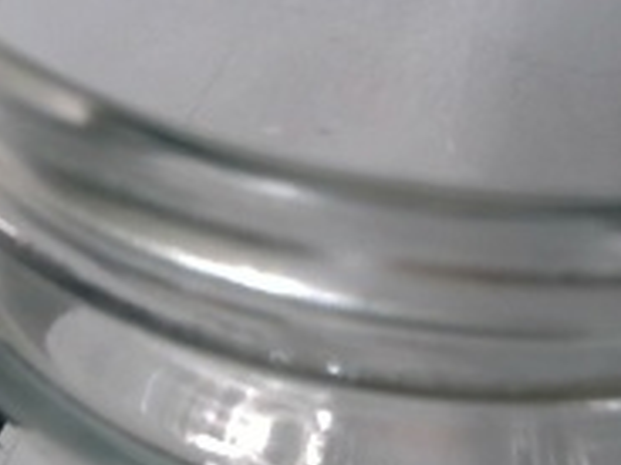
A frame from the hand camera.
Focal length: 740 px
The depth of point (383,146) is 9 inches.
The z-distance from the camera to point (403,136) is 9 inches.
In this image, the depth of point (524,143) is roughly 9 inches.
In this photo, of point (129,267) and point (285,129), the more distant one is point (285,129).
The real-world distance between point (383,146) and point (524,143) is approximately 2 inches.
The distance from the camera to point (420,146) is 9 inches.
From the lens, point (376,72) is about 10 inches away.
